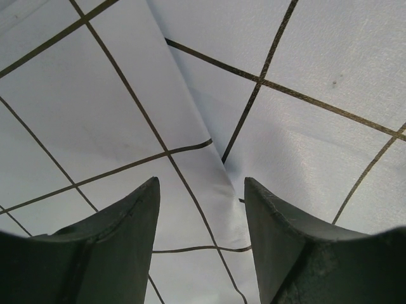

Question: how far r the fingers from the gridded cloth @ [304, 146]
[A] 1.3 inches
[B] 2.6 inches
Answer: [B] 2.6 inches

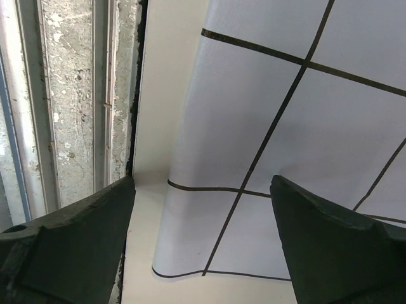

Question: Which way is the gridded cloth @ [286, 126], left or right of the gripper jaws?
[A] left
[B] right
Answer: [B] right

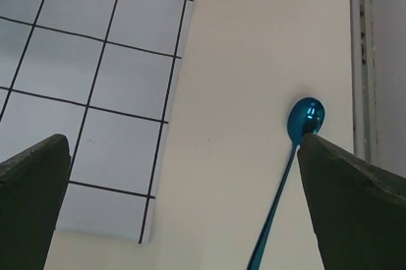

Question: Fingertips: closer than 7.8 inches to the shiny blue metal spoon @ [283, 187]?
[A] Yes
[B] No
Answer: [B] No

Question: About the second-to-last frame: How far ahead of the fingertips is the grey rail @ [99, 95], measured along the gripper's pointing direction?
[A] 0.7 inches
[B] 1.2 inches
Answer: [A] 0.7 inches

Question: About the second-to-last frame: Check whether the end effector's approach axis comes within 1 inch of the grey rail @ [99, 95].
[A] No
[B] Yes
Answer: [A] No

